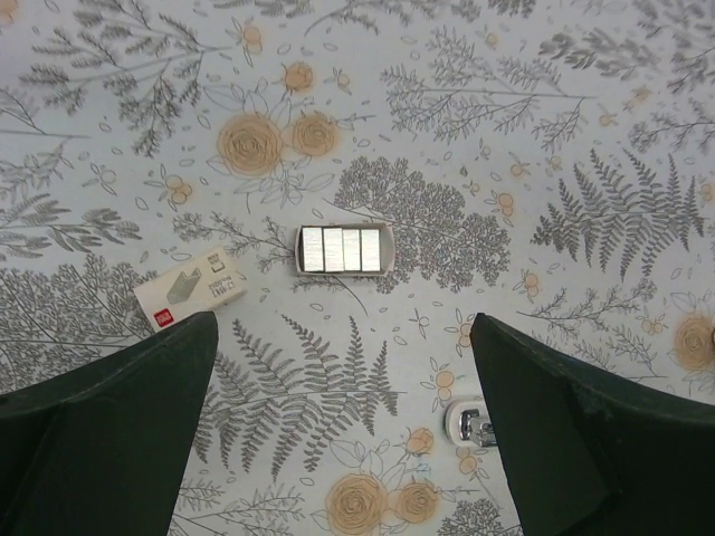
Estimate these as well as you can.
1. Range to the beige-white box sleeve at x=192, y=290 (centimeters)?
Somewhere near 24.4 centimeters.
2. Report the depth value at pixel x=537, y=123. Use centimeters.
Pixel x=537, y=123 sits about 31.8 centimeters away.
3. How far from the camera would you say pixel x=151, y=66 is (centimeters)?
Roughly 26.3 centimeters from the viewpoint.
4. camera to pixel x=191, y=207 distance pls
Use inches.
Looks like 10.4 inches.
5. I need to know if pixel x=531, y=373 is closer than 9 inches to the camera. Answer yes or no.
Yes.
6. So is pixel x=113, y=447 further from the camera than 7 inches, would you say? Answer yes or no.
No.
